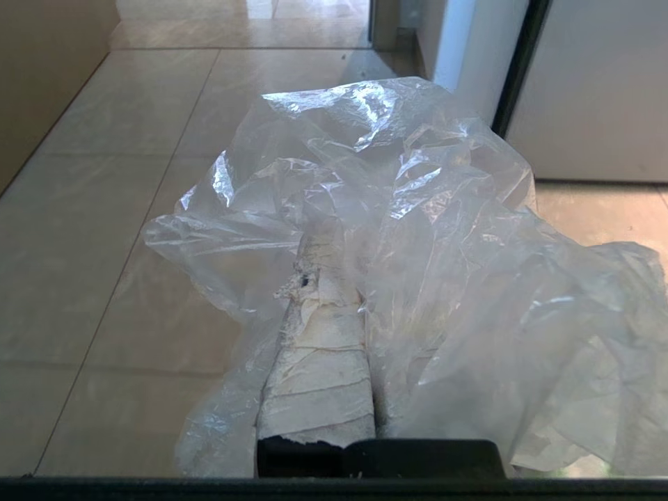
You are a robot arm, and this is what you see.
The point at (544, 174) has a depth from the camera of 1117 millimetres.
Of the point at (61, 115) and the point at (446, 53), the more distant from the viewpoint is the point at (61, 115).
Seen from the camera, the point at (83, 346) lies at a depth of 847 millimetres.
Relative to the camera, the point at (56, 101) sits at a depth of 1321 millimetres.
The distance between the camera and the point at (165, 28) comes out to 1739 millimetres.
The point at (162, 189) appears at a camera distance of 1134 millimetres.
